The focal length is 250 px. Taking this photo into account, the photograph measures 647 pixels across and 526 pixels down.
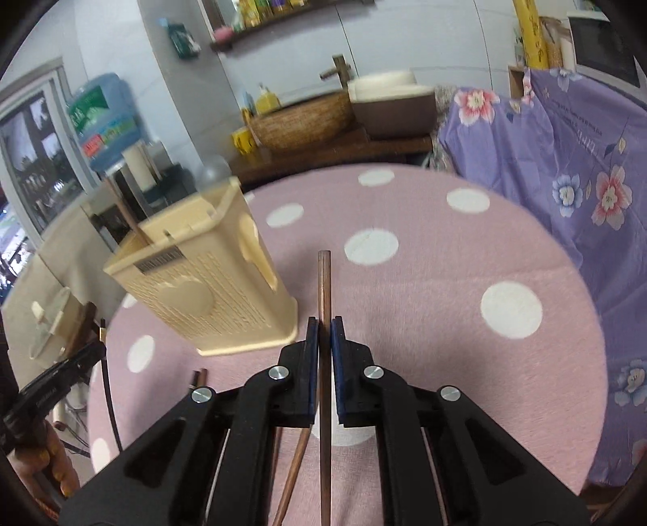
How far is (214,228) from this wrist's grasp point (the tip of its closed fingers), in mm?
94

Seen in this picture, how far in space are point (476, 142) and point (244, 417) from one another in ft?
2.307

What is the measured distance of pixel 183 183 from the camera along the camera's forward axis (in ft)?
3.041

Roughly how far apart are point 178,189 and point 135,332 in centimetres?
76.5

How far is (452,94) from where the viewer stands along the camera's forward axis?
0.555 m

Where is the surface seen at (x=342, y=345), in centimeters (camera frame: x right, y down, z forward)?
(0.7, 3.2, 9.1)

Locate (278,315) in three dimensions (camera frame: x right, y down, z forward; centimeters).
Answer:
(-4.3, 5.1, 22.7)

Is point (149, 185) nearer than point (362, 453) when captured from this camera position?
No

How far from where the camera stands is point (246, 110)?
98.0cm

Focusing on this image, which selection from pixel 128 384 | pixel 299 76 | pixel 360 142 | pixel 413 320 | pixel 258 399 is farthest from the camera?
pixel 299 76

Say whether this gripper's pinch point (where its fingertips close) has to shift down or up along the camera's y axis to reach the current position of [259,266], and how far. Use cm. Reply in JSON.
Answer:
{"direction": "up", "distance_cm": 3.2}

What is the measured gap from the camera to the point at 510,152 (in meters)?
0.467

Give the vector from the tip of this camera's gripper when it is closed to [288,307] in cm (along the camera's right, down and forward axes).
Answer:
(-3.8, 1.2, 13.0)

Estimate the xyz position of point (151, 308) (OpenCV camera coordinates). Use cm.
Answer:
(-17.3, 4.8, 20.2)

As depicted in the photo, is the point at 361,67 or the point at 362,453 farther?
the point at 361,67

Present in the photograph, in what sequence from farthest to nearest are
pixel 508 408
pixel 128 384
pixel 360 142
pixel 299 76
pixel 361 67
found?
pixel 299 76 > pixel 361 67 > pixel 360 142 > pixel 128 384 > pixel 508 408

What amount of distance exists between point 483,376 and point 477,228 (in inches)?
7.95

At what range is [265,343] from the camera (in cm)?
25.1

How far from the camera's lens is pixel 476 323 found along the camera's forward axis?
0.661ft

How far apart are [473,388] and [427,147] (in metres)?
0.619

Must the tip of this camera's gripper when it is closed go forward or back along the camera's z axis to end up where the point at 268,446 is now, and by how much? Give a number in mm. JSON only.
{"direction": "back", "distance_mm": 83}

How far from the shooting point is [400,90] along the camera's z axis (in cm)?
48.3

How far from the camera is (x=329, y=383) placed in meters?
0.114

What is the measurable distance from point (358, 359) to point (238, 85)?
4.297 feet

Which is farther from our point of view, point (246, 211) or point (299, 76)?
point (299, 76)

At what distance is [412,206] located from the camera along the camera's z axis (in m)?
0.363

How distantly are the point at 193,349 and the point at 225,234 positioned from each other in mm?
208
